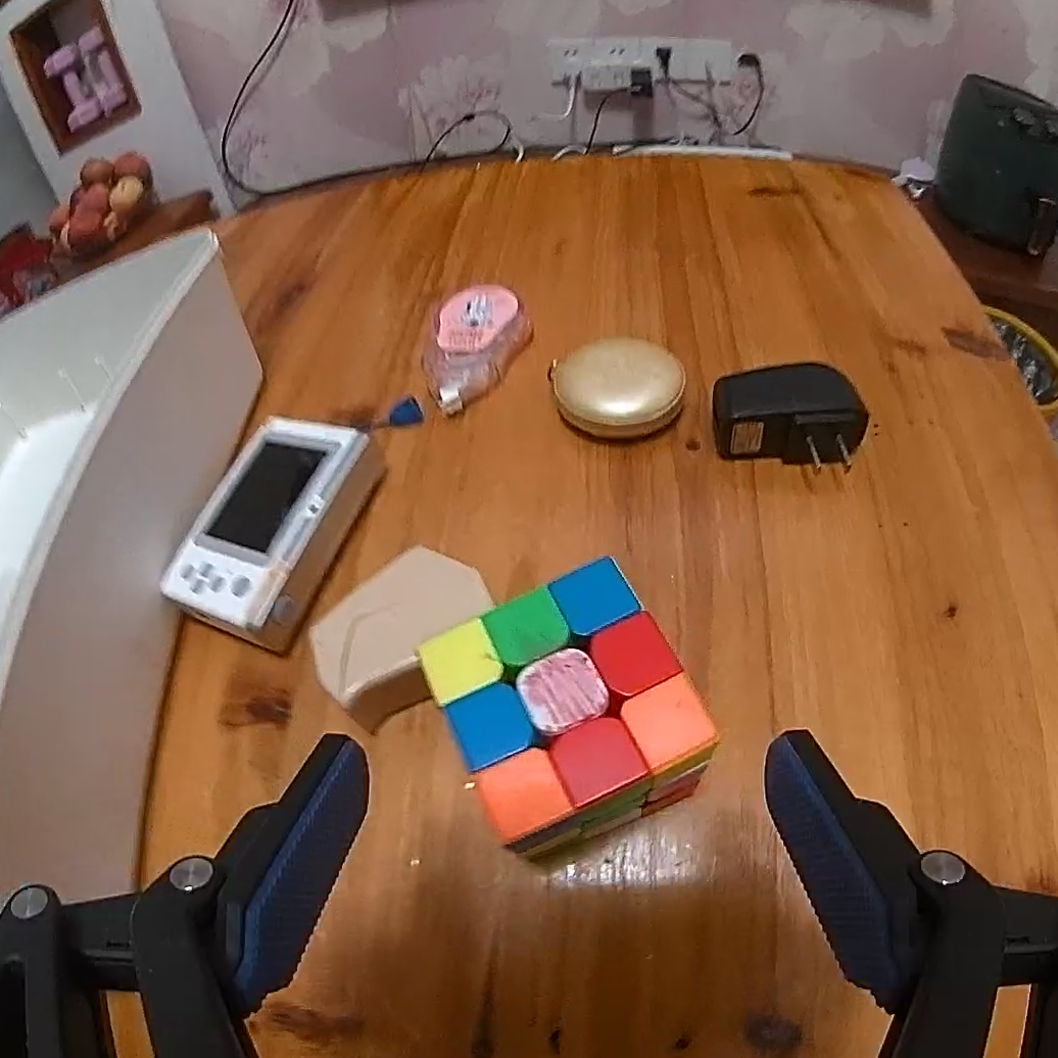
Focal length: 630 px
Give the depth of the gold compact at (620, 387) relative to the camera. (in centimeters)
~24.8 cm

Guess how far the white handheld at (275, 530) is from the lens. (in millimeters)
~216 mm

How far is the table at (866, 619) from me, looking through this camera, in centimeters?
~20.6 cm

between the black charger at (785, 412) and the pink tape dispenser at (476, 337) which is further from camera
The pink tape dispenser

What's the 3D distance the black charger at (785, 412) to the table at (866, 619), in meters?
~0.083 m

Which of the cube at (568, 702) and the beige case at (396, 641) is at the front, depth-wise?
The cube

